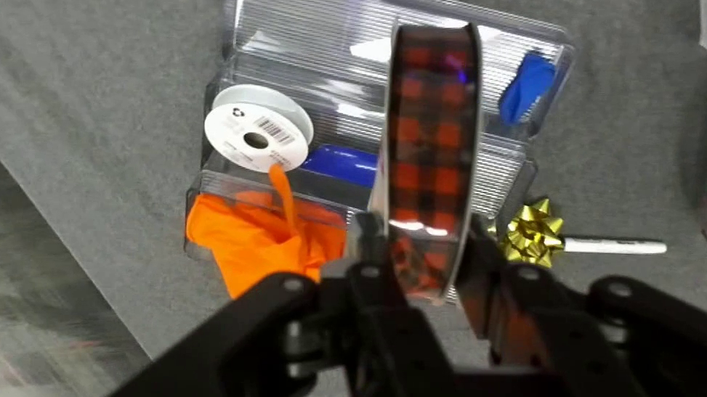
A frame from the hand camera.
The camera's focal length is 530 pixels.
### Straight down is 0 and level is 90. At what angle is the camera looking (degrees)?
36

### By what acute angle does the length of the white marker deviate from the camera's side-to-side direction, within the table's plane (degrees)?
5

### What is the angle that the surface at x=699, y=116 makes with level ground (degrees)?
0

